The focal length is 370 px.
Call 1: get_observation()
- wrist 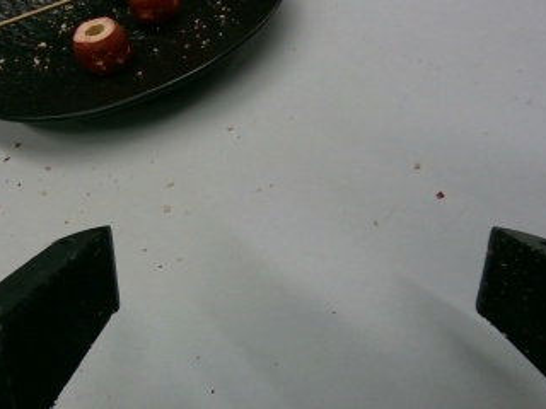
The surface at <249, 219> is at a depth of 146mm.
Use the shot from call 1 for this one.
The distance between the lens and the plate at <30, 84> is 203mm.
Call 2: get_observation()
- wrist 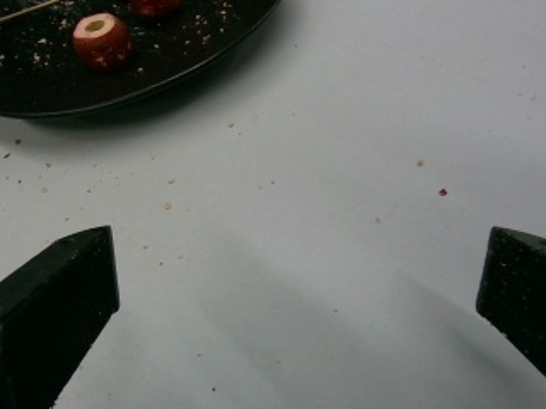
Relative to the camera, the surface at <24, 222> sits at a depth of 161mm.
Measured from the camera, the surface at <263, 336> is 118mm away.
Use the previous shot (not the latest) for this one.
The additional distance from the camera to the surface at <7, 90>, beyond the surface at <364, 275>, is 69mm.
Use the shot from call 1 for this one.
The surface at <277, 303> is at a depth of 125mm.
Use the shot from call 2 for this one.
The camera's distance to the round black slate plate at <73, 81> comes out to 197mm.
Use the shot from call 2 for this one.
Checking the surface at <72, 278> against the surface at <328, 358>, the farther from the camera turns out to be the surface at <328, 358>.
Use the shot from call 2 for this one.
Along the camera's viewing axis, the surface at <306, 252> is 133mm out.
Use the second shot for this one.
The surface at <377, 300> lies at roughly 120mm from the camera.
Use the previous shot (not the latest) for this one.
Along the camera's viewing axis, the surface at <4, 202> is 172mm out.
